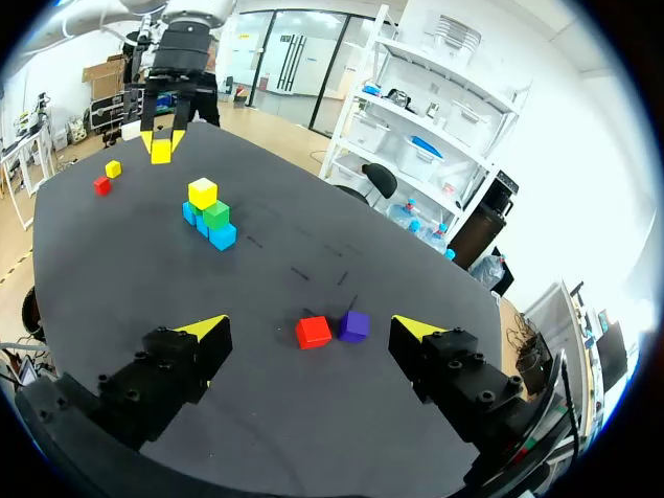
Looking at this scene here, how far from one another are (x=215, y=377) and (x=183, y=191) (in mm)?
349

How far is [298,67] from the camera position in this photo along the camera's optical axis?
2.715 m

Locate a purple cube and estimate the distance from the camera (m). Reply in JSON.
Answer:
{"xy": [353, 324], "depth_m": 0.262}

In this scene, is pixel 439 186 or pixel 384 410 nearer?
pixel 384 410

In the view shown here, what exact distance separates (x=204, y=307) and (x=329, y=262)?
0.683 feet

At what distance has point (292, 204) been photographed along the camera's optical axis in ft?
1.447

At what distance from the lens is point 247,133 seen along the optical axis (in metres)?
2.492

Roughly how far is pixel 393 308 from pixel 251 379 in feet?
0.787

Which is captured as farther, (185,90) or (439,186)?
(439,186)

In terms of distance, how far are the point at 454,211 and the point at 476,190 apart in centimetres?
43.1

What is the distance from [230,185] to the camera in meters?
0.417

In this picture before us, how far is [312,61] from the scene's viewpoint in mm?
2566

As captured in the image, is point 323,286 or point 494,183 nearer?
point 323,286

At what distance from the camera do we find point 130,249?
0.231m

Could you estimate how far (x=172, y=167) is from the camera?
1.292 ft

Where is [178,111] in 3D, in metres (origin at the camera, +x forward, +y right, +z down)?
(0.205, -0.209, -0.190)

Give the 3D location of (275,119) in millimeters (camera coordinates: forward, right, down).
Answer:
(3218, -936, -2204)

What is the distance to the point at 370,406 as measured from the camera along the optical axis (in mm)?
218
